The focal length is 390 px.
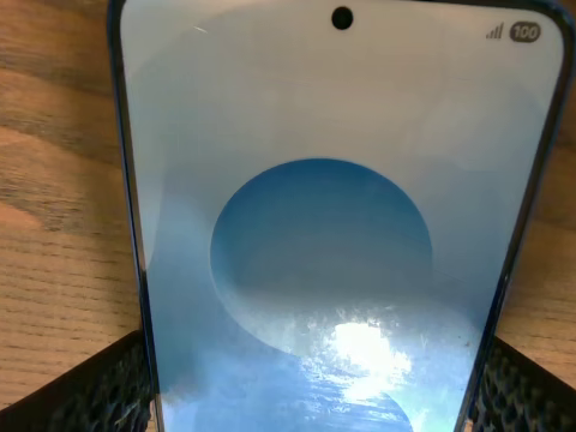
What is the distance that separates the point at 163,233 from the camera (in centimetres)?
7.7

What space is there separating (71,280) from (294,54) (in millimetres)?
72

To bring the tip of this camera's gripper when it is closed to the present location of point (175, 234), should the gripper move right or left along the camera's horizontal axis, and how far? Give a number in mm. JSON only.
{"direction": "left", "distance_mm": 27}

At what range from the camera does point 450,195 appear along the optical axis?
6.8 cm

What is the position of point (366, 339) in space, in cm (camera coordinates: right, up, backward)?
(1.7, -2.6, -8.1)

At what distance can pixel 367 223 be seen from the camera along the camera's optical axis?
0.236ft

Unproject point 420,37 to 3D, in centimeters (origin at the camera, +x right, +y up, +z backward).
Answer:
(2.1, 2.8, -6.0)

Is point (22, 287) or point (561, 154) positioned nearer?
point (561, 154)

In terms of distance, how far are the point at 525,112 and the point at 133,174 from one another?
0.227 feet

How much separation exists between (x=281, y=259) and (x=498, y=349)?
5.0 centimetres

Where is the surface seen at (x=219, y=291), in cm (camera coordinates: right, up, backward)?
(-1.4, -1.5, -8.0)

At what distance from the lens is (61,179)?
0.275ft

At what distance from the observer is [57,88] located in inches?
3.02

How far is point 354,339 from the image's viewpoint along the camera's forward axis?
0.266 feet

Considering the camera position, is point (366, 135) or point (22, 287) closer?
point (366, 135)

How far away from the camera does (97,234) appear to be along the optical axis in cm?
8.8

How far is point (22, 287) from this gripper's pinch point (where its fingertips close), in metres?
0.070

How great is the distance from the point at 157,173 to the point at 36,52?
0.105 feet

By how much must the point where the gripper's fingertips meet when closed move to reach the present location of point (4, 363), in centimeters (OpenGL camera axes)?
(-7.9, -0.4, -1.0)

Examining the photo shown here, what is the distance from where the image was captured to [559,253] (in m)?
0.081

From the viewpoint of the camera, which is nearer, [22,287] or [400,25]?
[400,25]

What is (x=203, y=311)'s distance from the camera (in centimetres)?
8.2
